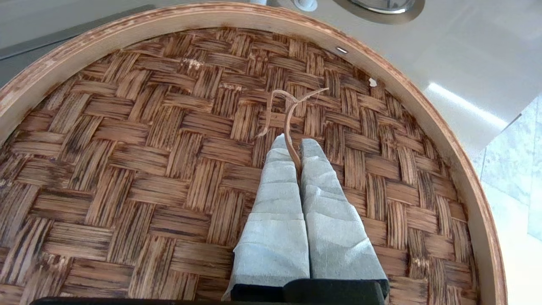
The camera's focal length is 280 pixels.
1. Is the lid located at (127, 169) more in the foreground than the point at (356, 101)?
Yes
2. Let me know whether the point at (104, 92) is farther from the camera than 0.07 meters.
Yes
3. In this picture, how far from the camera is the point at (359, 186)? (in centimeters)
15.7 centimeters
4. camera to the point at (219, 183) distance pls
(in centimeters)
14.0 centimeters
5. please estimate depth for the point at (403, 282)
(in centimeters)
14.0 centimeters
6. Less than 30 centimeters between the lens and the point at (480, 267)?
Yes
